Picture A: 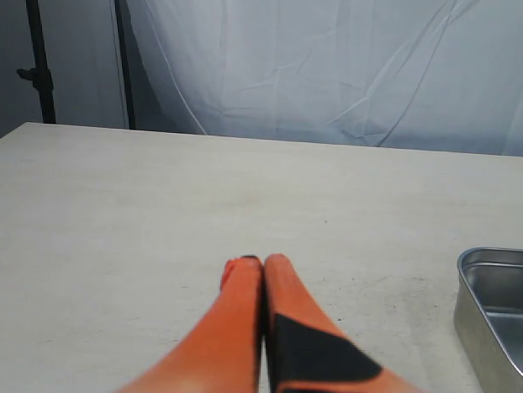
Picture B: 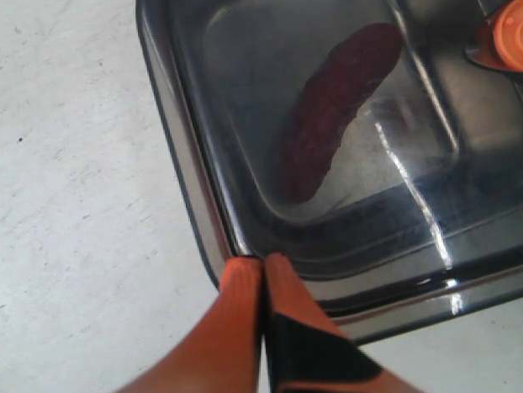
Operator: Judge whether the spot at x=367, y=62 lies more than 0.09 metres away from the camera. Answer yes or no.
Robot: yes
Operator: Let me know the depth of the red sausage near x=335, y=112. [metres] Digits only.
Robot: 0.192
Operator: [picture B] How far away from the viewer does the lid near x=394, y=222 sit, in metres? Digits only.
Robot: 0.206
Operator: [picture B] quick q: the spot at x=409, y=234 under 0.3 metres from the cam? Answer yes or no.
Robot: yes
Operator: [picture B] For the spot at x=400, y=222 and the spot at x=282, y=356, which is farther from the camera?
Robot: spot at x=400, y=222
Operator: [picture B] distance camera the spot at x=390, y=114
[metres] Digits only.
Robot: 0.206
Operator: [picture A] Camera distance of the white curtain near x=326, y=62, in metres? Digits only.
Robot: 0.654
